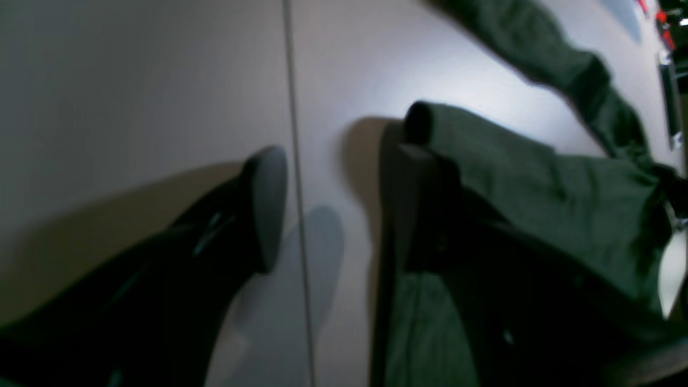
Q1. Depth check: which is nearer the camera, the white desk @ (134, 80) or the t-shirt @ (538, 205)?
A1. the white desk

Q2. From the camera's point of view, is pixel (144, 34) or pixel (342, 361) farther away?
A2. pixel (342, 361)

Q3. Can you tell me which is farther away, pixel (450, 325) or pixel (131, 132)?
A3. pixel (450, 325)

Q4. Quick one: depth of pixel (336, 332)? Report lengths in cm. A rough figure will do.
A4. 13 cm

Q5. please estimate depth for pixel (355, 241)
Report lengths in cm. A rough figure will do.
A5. 14 cm

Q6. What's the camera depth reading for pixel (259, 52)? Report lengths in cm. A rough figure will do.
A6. 12 cm

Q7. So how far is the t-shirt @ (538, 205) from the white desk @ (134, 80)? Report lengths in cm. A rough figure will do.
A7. 26 cm

